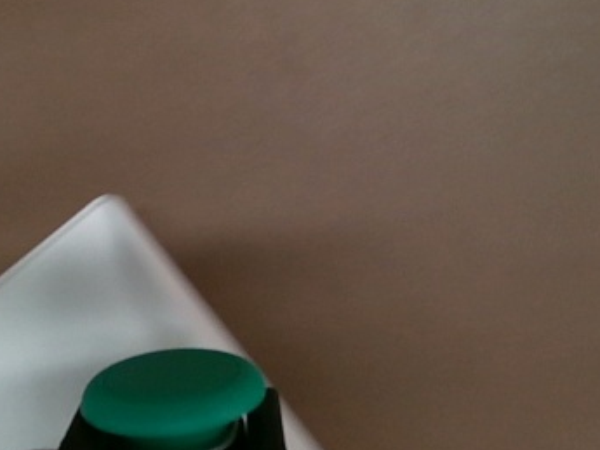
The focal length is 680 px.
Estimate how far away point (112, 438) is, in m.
0.131
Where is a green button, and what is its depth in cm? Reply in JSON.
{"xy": [169, 400], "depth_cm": 13.3}
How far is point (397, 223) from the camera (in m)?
0.342
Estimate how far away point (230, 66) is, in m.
0.342
